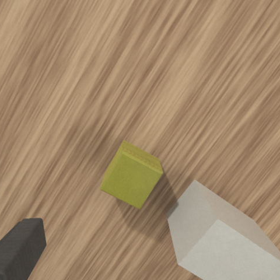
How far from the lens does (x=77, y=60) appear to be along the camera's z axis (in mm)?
197

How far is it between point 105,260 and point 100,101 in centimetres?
15.6

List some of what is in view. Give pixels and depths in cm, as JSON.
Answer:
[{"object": "block", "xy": [132, 175], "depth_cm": 18.4}]

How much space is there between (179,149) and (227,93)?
62 millimetres

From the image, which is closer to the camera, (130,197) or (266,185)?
(130,197)

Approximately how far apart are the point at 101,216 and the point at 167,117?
111 millimetres

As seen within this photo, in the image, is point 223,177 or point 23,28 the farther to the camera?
point 223,177

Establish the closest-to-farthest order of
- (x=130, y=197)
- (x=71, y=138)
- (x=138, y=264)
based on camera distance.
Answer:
(x=130, y=197) < (x=71, y=138) < (x=138, y=264)

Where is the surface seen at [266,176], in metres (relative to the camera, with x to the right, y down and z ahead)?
(0.116, 0.033, 0.225)

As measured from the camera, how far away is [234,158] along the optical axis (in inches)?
8.66

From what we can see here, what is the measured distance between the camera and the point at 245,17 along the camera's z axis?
0.629ft

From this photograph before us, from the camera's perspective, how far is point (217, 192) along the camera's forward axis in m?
0.228

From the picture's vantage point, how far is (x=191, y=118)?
210 millimetres

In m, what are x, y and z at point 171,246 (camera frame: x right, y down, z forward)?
(0.031, 0.104, 0.241)

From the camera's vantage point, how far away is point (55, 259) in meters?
0.242

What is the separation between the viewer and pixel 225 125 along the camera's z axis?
0.697ft

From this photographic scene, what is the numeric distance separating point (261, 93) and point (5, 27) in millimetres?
212

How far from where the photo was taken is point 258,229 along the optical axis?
8.31 inches
